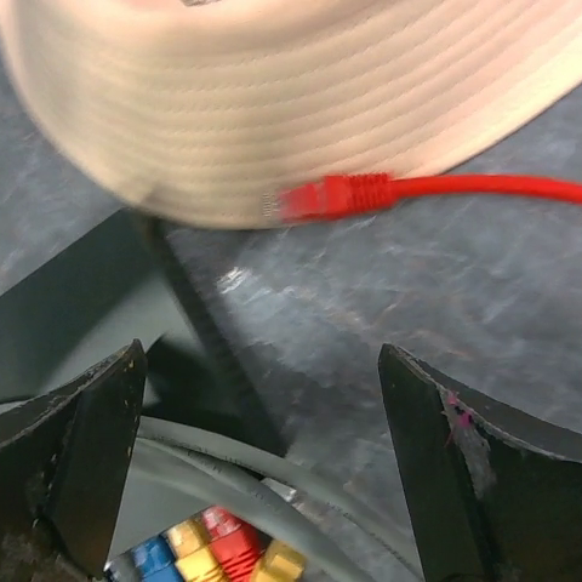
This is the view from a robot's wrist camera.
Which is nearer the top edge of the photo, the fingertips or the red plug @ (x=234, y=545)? the fingertips
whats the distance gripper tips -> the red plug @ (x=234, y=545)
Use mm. 64
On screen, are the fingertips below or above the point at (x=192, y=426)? above
